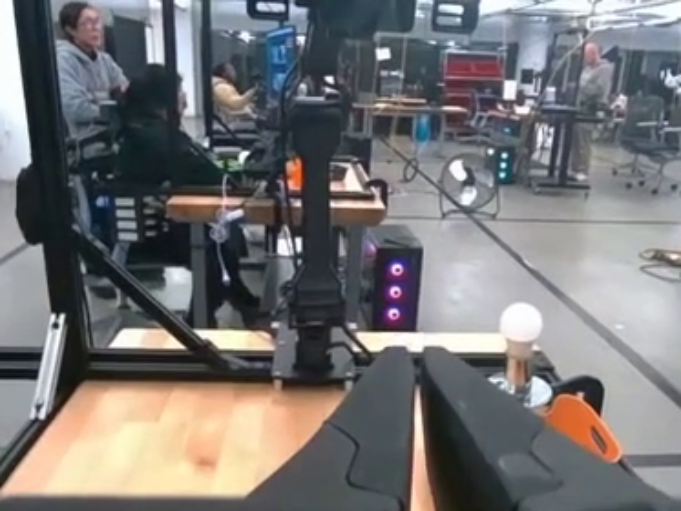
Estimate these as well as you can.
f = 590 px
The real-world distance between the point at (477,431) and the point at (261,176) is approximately 8 feet.
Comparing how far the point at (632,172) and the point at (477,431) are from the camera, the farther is the point at (632,172).
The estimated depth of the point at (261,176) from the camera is 8 feet.
